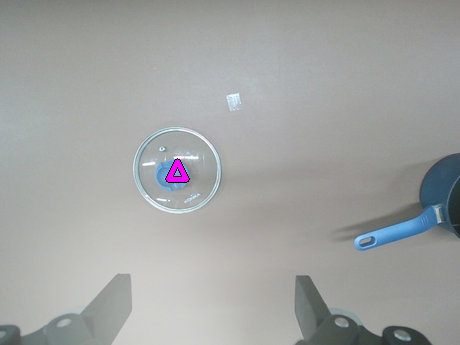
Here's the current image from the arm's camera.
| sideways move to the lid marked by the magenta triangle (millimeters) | 93 left |
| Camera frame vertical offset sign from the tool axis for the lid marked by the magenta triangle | up |
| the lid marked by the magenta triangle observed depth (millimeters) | 519 |
